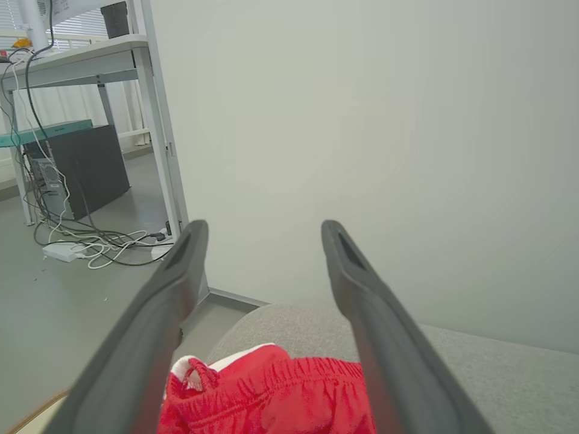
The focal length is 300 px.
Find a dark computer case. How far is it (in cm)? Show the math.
Position in the image: (82, 151)
Endpoints: (68, 133), (88, 212)
Span in pixels = √((88 - 68)² + (212 - 133)²) = 81 px
Physical span ≈ 44.0 cm
Distance from the camera = focal length · physical span / span in pixels = 300 · 44.0 / 81 = 163.0 cm
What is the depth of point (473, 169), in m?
0.482
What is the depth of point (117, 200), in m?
1.863
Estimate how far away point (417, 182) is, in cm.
52.7
